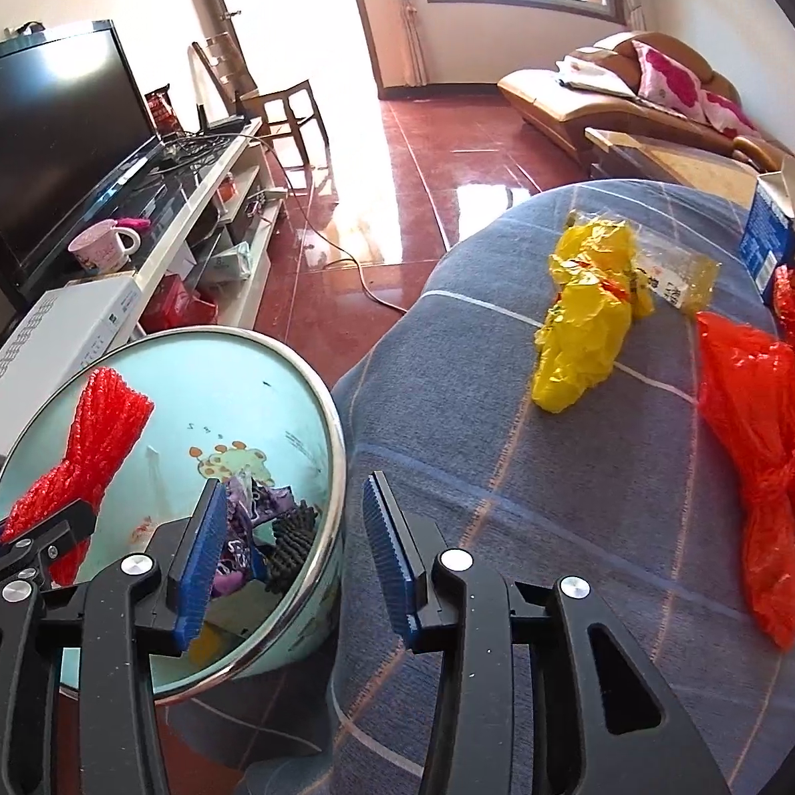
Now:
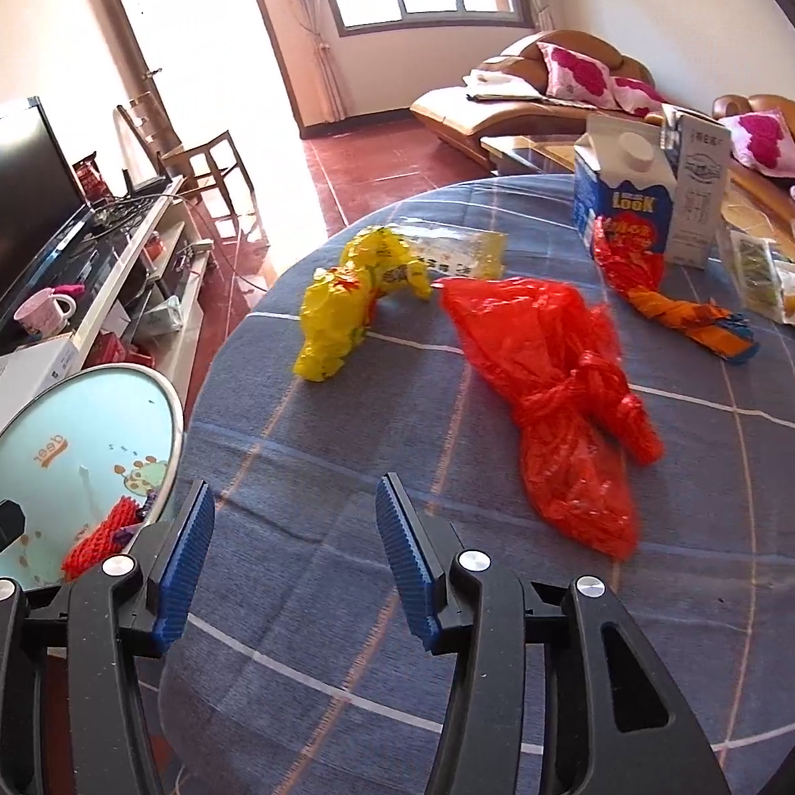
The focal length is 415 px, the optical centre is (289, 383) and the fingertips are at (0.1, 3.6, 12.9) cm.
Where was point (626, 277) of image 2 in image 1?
out of view
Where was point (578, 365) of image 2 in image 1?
out of view
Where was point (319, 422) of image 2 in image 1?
[560, 474]
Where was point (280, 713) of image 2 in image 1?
out of view
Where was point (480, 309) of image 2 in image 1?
[734, 361]
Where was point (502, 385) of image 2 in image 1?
[738, 455]
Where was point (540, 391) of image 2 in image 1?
[773, 472]
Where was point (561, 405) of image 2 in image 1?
[784, 490]
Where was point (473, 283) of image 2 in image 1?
[721, 324]
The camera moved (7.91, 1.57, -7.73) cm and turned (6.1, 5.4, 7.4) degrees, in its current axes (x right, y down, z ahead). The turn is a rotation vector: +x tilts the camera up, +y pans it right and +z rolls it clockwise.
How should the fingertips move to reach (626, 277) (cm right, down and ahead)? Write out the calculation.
In image 1: out of view, so can't triangulate
Estimated depth: about 19.8 cm
Right of the camera: about 22.2 cm
Down from the camera: about -7.0 cm
Offset = (right, down, depth) - fingertips = (22.2, -7.0, 19.8) - (0.1, 3.6, 12.9) = (22.1, -10.6, 6.9) cm
Would closing now pinch that exact spot? no
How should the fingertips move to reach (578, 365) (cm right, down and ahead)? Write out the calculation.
In image 1: out of view, so can't triangulate
Estimated depth: about 16.5 cm
Right of the camera: about 14.0 cm
Down from the camera: about -0.9 cm
Offset = (right, down, depth) - fingertips = (14.0, -0.9, 16.5) - (0.1, 3.6, 12.9) = (13.9, -4.5, 3.6) cm
Would closing now pinch that exact spot? no
